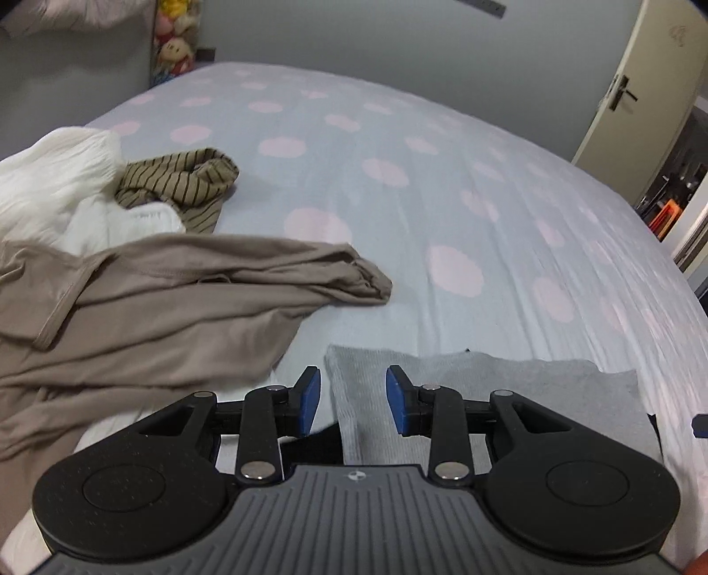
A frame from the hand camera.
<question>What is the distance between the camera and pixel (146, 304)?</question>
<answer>Approx. 7.2 in.</answer>
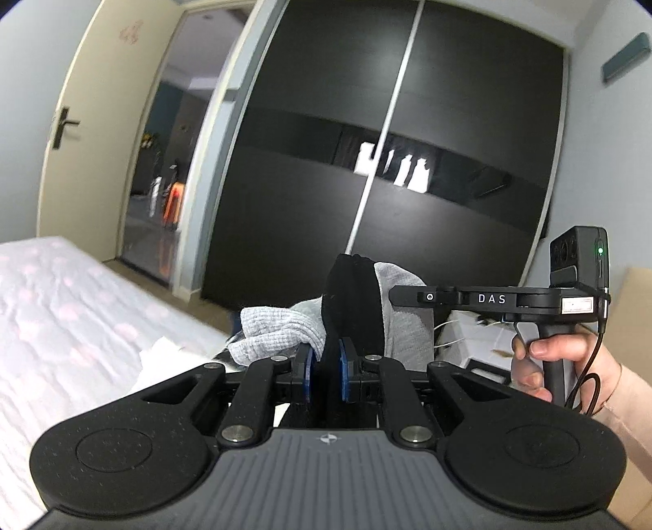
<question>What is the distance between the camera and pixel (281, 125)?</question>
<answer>Approx. 64.5 in.</answer>
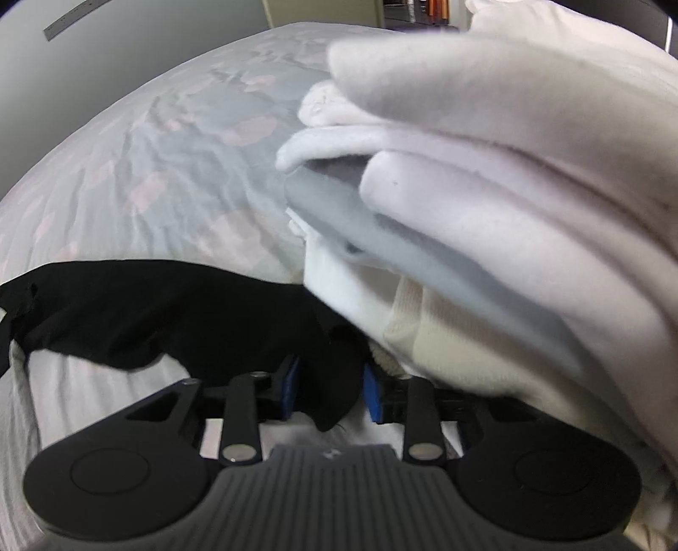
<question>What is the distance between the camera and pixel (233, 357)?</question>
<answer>Approx. 7.3 in.</answer>
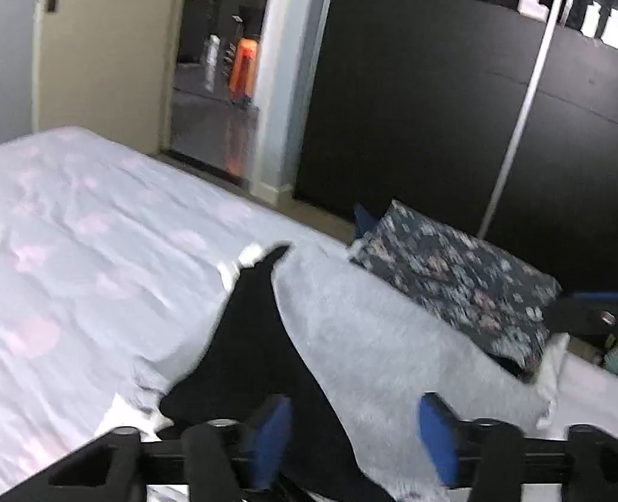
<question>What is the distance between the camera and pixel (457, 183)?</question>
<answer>Approx. 63.9 in.</answer>
